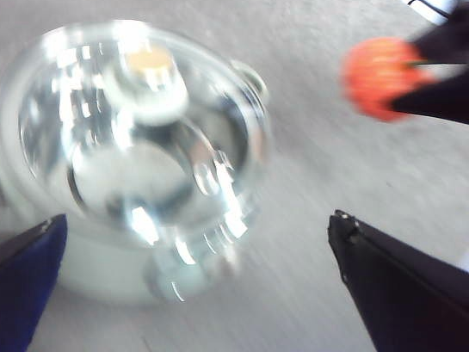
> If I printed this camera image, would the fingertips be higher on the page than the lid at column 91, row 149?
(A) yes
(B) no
(B) no
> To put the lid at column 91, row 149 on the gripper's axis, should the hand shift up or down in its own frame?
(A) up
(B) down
(B) down
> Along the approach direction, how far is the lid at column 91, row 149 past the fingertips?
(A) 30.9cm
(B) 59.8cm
(A) 30.9cm
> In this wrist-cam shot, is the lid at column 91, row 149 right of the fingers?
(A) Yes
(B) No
(B) No
